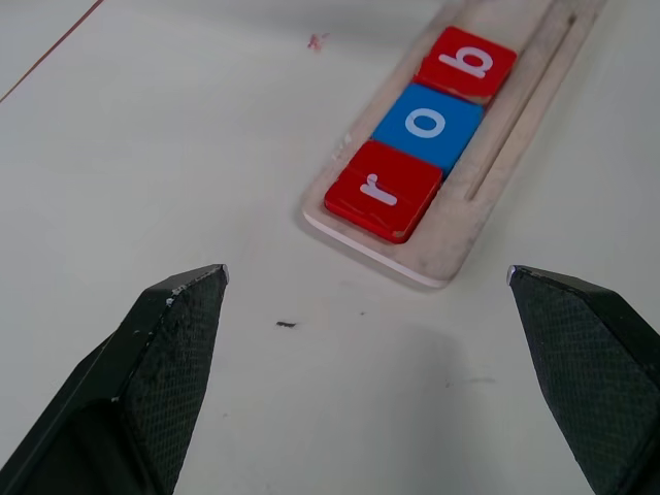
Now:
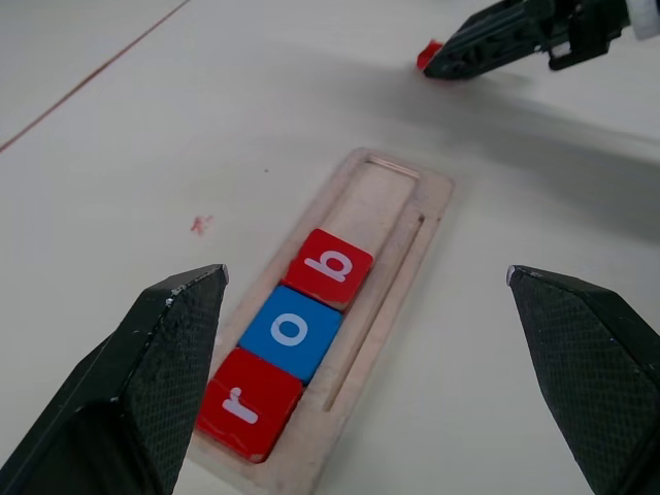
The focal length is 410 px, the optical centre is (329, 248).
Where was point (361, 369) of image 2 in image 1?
[505, 165]
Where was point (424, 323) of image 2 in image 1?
[578, 122]
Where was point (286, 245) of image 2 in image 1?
[413, 54]
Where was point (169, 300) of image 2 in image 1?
on the gripper
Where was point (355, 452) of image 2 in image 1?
[500, 242]
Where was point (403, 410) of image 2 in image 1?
[555, 205]
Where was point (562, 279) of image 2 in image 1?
on the gripper
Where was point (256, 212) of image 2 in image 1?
[378, 26]
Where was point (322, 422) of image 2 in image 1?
[464, 211]
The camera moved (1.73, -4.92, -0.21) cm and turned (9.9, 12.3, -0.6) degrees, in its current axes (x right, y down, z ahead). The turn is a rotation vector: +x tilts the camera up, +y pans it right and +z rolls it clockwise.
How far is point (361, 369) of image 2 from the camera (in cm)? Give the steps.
Match in image 1: (505, 165)
Lens distortion: small
With the camera's turn undone = (505, 165) rotated by (-9.9, -12.3, 0.6) degrees = (406, 241)
Disparity in y = 241 - 369 = -128 px
Pixels from centre = 241 - 248 = -7 px
Depth = (focal length * move down - pixels from centre * move ahead) / disparity = (410 * (-4.92) - (-7) * (-0.21)) / (-128) = (-2017.2 - 1.47) / (-128) = -2018.67 / (-128) = 15.8 cm
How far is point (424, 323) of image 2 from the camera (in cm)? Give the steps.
Match in image 1: (578, 122)
Lens distortion: small
With the camera's turn undone = (578, 122) rotated by (-9.9, -12.3, 0.6) degrees = (465, 206)
Disparity in y = 206 - 323 = -117 px
Pixels from centre = 206 - 248 = -42 px
Depth = (focal length * move down - pixels from centre * move ahead) / disparity = (410 * (-4.92) - (-42) * (-0.21)) / (-117) = (-2017.2 - 8.82) / (-117) = -2026.02 / (-117) = 17.3 cm
